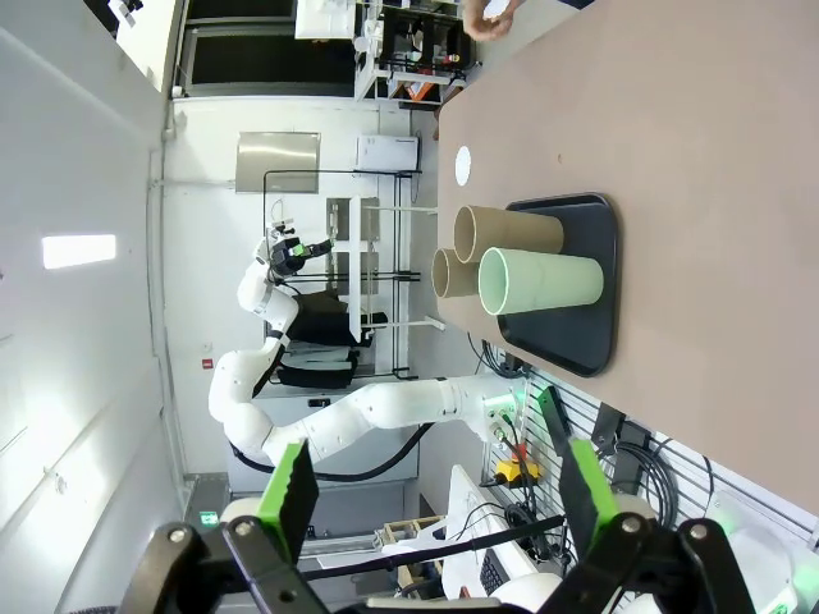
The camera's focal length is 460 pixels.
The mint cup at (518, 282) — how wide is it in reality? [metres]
0.071 m
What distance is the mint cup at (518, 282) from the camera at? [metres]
0.549 m
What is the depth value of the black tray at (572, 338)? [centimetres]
67.5 cm
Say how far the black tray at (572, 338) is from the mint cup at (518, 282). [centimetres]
18.8 cm
